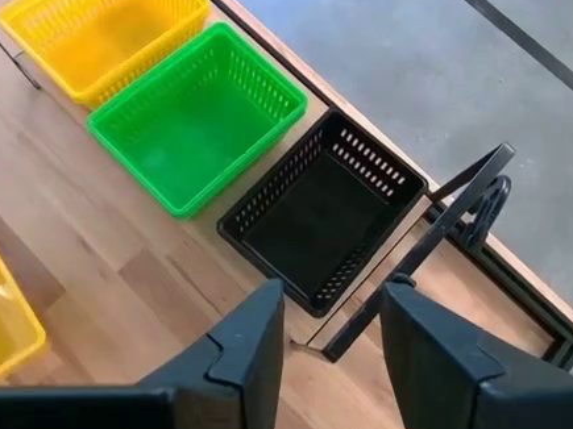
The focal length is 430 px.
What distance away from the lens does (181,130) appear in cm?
43.4

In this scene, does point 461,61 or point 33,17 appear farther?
point 461,61

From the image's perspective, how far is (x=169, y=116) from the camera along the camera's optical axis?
1.395 feet

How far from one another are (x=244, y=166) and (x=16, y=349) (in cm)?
27.4

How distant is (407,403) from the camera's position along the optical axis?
0.279 feet

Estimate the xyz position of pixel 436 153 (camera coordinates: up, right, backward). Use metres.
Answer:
(0.216, 0.530, -1.500)

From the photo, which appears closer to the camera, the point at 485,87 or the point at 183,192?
the point at 183,192

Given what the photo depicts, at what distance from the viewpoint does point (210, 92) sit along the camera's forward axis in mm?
443

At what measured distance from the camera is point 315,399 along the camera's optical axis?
41.4 centimetres

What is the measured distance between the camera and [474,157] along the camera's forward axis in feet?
4.96

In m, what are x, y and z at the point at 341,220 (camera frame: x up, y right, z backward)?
(-0.006, 0.054, -0.419)

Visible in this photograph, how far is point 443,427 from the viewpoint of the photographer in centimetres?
7.0

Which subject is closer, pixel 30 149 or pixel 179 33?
pixel 179 33

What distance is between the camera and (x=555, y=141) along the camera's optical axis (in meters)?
1.57

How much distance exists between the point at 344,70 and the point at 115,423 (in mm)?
1634

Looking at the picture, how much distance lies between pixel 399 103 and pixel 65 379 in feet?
4.66

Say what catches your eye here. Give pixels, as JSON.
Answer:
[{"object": "black mesh basket", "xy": [320, 213]}]

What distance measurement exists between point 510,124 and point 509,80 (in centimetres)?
19.1
